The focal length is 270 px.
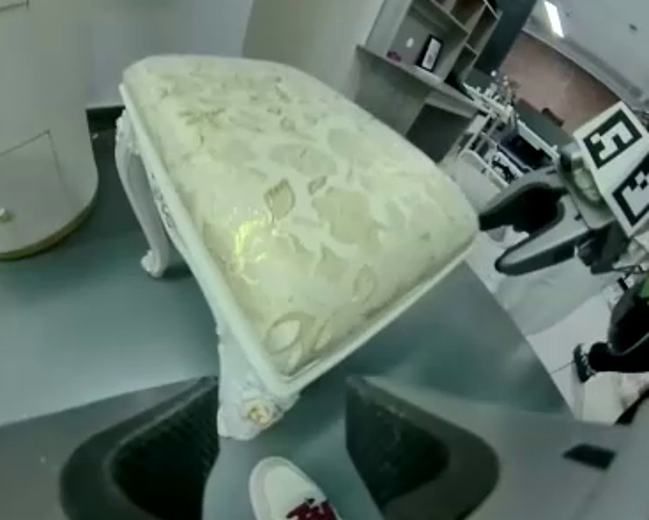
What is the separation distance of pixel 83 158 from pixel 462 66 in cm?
196.8

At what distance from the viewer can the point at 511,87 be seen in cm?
274.3

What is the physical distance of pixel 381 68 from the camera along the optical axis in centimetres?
97.3

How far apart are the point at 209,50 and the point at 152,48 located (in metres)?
0.19

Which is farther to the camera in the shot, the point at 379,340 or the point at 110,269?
the point at 379,340

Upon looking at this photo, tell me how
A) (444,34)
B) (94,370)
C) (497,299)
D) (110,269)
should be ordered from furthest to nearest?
(444,34) → (497,299) → (110,269) → (94,370)

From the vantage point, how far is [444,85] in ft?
3.95

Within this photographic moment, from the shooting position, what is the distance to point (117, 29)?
0.47 meters

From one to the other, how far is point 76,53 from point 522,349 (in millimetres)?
1454

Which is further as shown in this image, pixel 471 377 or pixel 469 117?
pixel 469 117

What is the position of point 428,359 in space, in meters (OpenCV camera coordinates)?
(0.268, 0.253, 0.649)

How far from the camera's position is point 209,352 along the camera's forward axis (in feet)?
1.49

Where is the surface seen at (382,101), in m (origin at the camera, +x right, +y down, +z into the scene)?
(0.269, -0.686, 1.058)

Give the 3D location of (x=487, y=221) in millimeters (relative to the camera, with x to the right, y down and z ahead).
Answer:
(194, -43, 297)

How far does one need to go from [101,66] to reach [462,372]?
1373 mm

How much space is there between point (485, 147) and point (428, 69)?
101.73 inches

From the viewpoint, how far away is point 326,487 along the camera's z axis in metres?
0.40

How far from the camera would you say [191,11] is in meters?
0.56

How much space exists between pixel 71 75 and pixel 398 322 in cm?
89.9

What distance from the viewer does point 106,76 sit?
0.56 meters

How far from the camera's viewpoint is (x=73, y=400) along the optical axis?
306mm

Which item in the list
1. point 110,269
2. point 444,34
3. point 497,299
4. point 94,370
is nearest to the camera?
point 94,370
